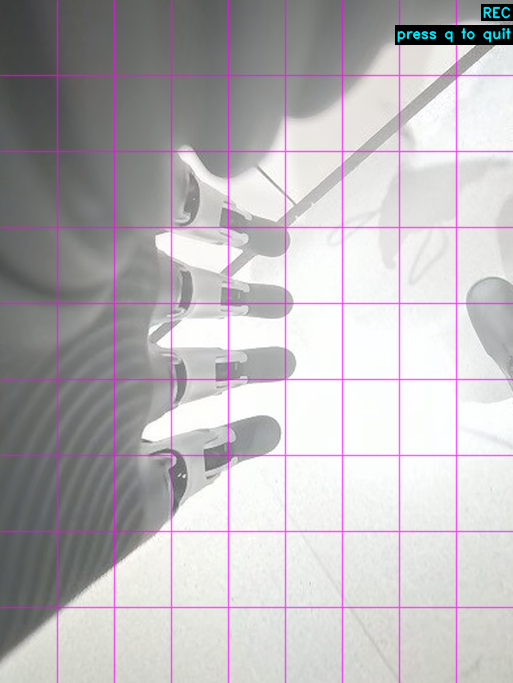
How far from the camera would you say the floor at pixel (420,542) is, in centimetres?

57.7 centimeters.

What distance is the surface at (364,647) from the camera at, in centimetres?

62.0 centimeters.

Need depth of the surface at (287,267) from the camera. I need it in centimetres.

58.6 centimeters.

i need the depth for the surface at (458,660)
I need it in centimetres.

57.6 centimeters.

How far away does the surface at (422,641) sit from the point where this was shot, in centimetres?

59.1 centimeters.

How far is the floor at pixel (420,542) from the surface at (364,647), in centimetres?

17.2 centimeters.

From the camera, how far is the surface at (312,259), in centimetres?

57.3 centimeters.

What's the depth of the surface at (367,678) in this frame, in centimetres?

62.4 centimeters.

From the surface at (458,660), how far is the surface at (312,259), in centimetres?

56.6 centimeters.

